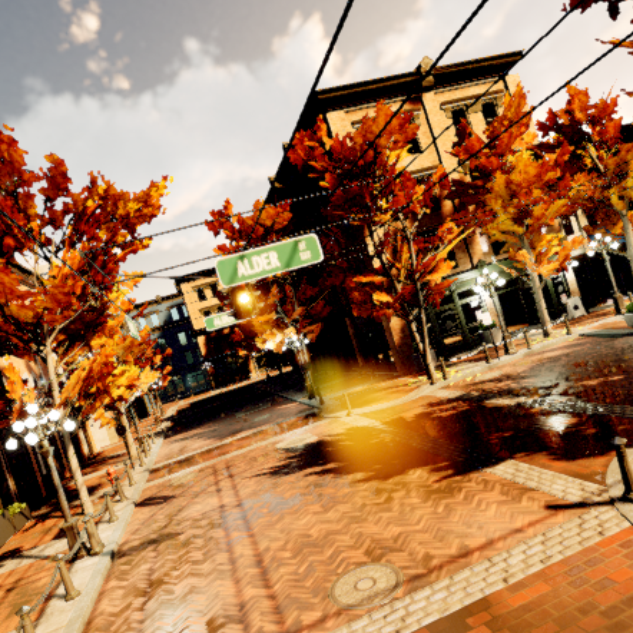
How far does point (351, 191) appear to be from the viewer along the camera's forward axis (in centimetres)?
1703

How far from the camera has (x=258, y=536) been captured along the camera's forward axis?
28.4 feet

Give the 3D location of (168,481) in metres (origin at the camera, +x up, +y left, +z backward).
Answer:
(-5.80, 5.20, -15.40)

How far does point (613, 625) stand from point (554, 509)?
2452 mm

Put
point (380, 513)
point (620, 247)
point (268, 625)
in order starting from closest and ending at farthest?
point (268, 625)
point (380, 513)
point (620, 247)

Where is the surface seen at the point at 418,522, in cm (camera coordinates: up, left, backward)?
(-339, -166, -744)

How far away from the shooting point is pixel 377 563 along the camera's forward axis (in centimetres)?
651

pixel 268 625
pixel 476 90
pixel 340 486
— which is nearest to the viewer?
pixel 268 625

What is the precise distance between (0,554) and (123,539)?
4538mm

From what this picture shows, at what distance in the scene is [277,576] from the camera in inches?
273

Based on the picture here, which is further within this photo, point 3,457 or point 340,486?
point 3,457

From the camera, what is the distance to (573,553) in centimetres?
556

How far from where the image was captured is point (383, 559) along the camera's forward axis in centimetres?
660

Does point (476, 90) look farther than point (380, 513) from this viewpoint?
Yes

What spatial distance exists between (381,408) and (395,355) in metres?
6.10

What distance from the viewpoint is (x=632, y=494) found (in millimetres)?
6225

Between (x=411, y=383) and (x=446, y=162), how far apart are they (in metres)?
11.6

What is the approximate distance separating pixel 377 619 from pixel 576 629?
2073 mm

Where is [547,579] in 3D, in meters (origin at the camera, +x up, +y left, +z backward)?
(-3.00, -2.62, -5.22)

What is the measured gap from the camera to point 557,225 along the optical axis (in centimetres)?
2544

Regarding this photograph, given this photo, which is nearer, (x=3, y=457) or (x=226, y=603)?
(x=226, y=603)

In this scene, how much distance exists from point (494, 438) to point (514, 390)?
424 centimetres

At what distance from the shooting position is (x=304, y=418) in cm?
1952
